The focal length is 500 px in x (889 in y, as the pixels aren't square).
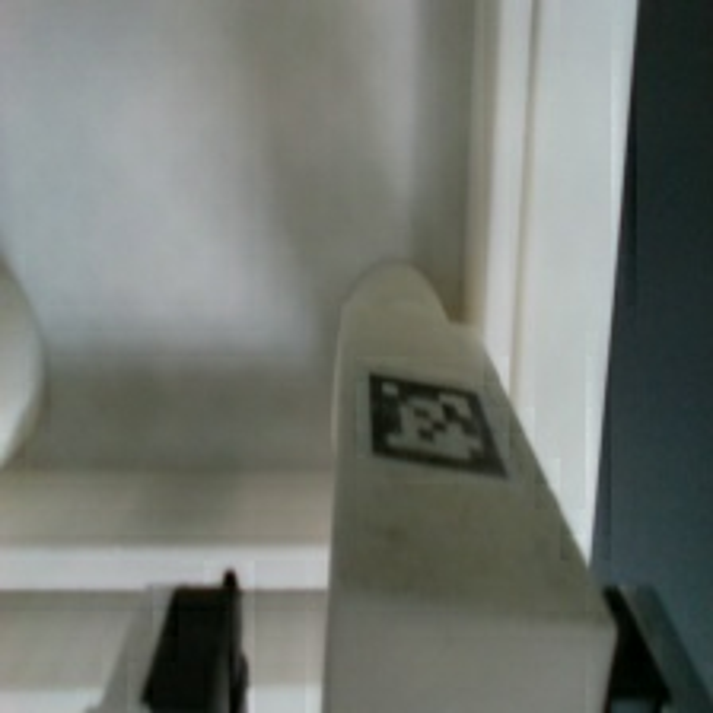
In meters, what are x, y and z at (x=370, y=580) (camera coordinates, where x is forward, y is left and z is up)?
(0.056, -0.001, -0.014)

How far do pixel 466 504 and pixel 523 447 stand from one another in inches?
0.72

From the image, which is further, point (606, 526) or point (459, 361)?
point (606, 526)

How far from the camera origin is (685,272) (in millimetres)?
143

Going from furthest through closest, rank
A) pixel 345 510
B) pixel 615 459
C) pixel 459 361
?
pixel 615 459 → pixel 459 361 → pixel 345 510

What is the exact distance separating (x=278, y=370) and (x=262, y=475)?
1.9cm

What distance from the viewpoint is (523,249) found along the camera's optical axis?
111 mm

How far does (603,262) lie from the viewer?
112mm

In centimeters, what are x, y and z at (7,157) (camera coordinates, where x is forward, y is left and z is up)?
(12.9, 9.1, 2.8)

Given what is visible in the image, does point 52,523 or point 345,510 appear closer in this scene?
point 345,510

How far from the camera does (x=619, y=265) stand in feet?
0.46

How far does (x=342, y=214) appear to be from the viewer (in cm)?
13.4

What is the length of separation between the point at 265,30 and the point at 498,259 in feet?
0.21

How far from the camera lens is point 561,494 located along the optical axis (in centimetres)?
12.2

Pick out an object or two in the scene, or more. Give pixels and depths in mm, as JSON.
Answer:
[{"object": "leg", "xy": [437, 479], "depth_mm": 72}]

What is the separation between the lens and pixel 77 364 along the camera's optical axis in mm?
139

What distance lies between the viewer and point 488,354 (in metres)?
0.11
